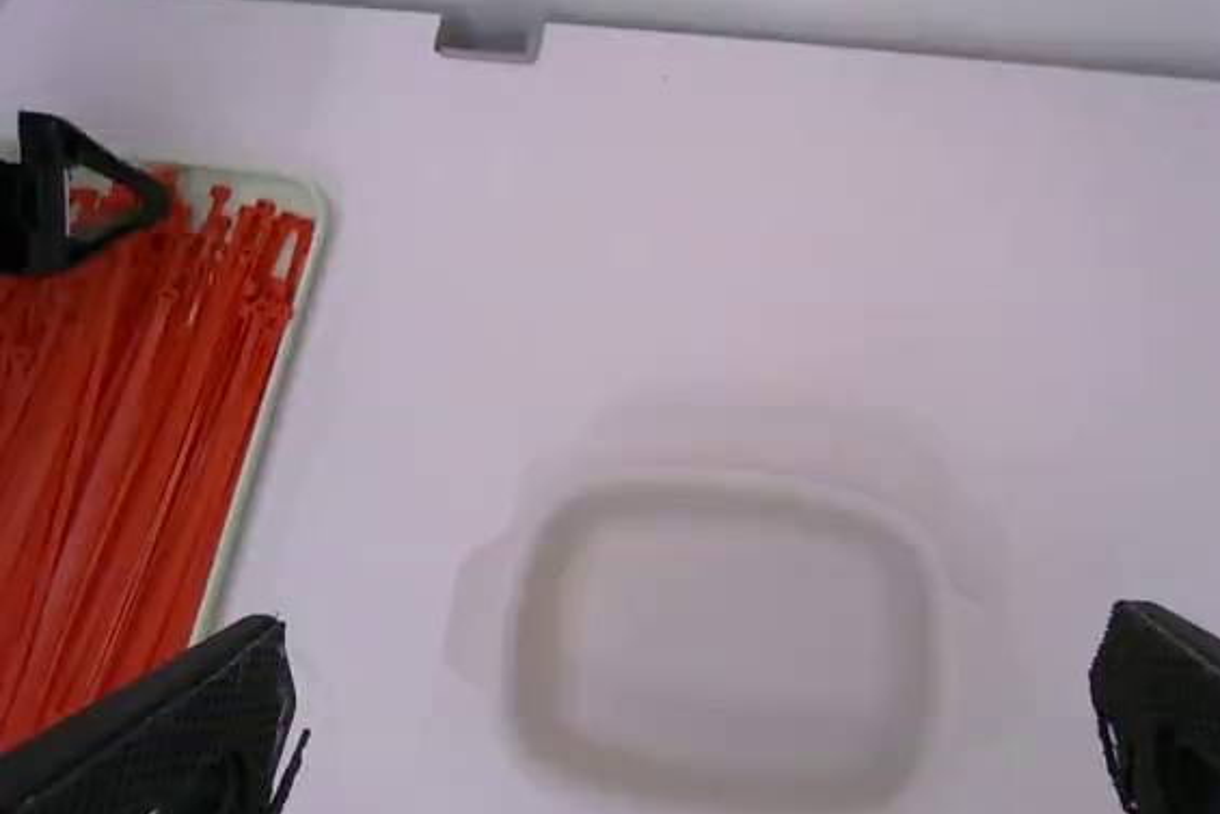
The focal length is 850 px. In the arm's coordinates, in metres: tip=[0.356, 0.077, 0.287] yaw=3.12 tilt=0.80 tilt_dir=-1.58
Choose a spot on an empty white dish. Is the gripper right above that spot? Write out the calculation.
Empty white dish: at (735, 627)
Where the gripper would land: (715, 655)
Offset right in the picture ≈ 0.010 m
Offset up in the picture ≈ 0.012 m
Picture right, in the arm's axes = (cos(yaw), sin(yaw)) = (cos(3.12), sin(3.12)) = (-1.000, 0.022)
Picture up, in the arm's axes = (-sin(yaw), cos(yaw)) = (-0.022, -1.000)
Move = offset right × picture right + offset up × picture up = 0.010 × (-1.000, 0.022) + 0.012 × (-0.022, -1.000) = (-0.010, -0.012) m
Target = tip + move = (0.356, 0.077) + (-0.010, -0.012) = (0.346, 0.065) m
Distance to move = √((-0.010)² + (-0.012)²) = 0.016 m
Lined up (within 0.02 m)? 0.016 < 0.02, so yes
